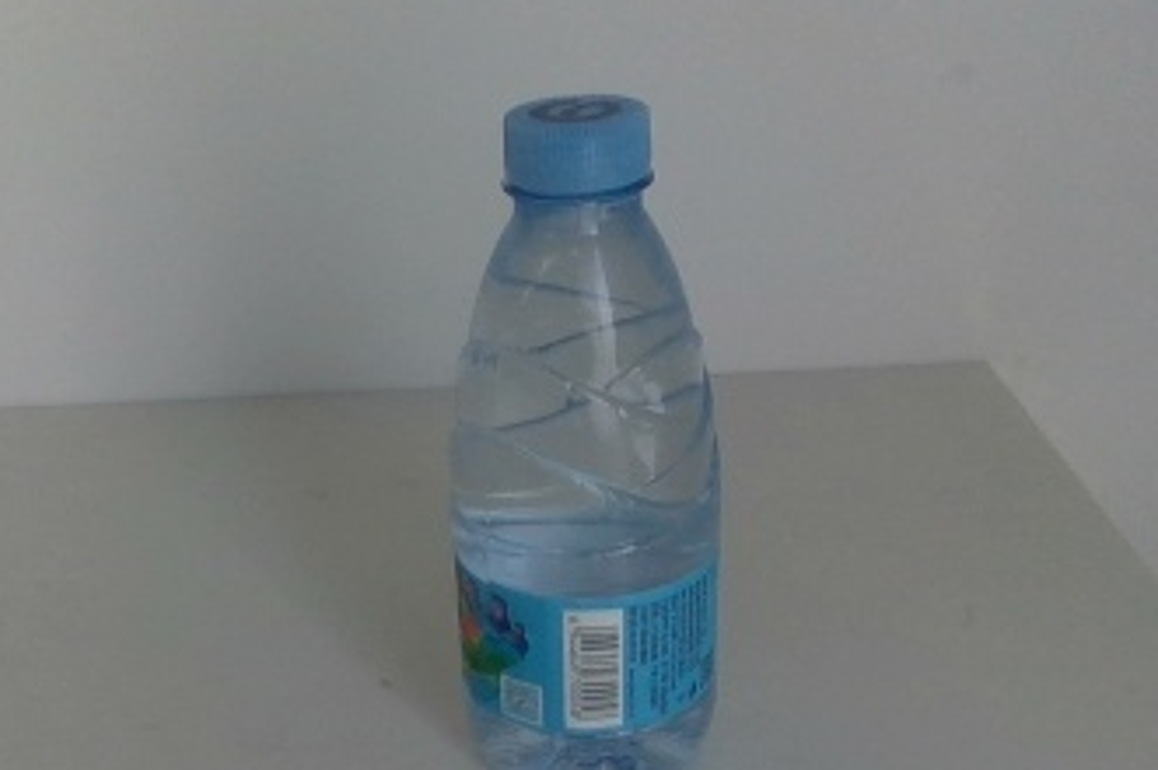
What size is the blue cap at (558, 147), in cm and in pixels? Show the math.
Actual span ≈ 3.0 cm
Opposite edges: (505, 147), (648, 147)
Span in pixels = 648 − 505 = 143 px
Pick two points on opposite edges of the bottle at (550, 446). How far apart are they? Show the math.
Actual span ≈ 6.1 cm
Opposite edges: (453, 446), (715, 446)
Span in pixels = 715 − 453 = 262 px
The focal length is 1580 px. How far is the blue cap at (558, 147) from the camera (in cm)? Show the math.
Distance = focal length × actual span ÷ span in pixels = 1580 × 3.0 ÷ 143 = 33.1 cm
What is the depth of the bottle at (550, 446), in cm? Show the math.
Distance = focal length × actual span ÷ span in pixels = 1580 × 6.1 ÷ 262 = 36.8 cm
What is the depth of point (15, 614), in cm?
50.7
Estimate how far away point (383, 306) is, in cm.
63.1
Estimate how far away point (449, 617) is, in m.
0.49
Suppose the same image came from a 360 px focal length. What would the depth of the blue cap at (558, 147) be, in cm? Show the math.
Distance = focal length × actual span ÷ span in pixels = 360 × 3.0 ÷ 143 = 7.6 cm
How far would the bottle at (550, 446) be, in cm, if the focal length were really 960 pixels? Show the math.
Distance = focal length × actual span ÷ span in pixels = 960 × 6.1 ÷ 262 = 22.4 cm
